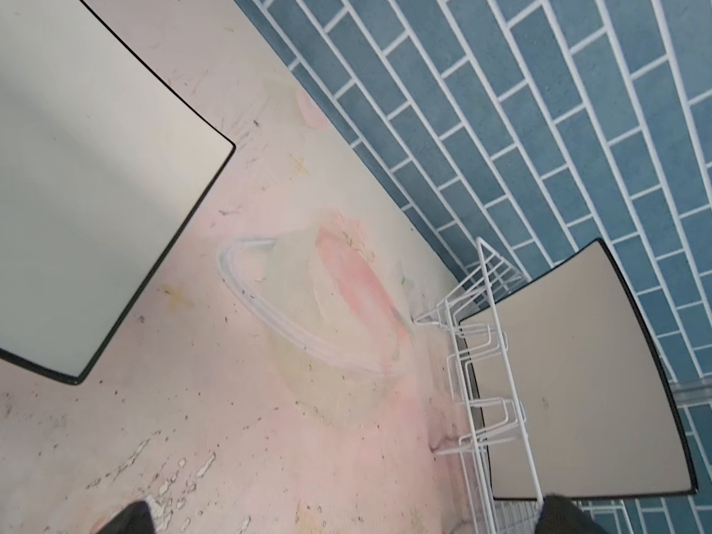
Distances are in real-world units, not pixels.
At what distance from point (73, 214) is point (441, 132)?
438 mm

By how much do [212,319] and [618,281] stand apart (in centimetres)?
36.8

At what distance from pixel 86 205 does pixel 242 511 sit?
210 millimetres

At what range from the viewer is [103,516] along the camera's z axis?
195mm

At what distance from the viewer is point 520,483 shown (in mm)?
440

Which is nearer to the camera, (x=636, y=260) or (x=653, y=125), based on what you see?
(x=653, y=125)

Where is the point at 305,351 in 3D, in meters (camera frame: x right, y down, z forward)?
(-0.046, 0.072, 0.346)

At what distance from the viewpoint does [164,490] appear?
22.1cm

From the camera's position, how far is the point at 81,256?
232mm

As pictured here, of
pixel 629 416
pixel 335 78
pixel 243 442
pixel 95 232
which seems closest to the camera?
pixel 95 232

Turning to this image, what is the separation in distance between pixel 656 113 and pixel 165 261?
21.68 inches

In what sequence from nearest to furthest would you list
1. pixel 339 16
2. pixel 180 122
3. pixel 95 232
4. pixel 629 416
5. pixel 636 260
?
pixel 95 232, pixel 180 122, pixel 629 416, pixel 339 16, pixel 636 260

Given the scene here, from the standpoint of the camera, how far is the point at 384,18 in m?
0.46

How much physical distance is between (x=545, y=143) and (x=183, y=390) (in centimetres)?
50.2

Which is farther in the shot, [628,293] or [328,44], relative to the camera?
[328,44]

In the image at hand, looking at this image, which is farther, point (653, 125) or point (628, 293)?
point (653, 125)

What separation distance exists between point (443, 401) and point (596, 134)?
1.203ft

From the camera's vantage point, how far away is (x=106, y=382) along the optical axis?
0.717ft

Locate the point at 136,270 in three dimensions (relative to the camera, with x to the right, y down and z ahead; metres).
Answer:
(-0.145, 0.003, 0.255)

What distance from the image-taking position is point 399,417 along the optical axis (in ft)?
1.37

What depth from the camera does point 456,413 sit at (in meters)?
0.51

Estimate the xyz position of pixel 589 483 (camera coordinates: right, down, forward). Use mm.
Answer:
(224, 196, 375)

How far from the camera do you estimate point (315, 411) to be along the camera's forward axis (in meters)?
0.33
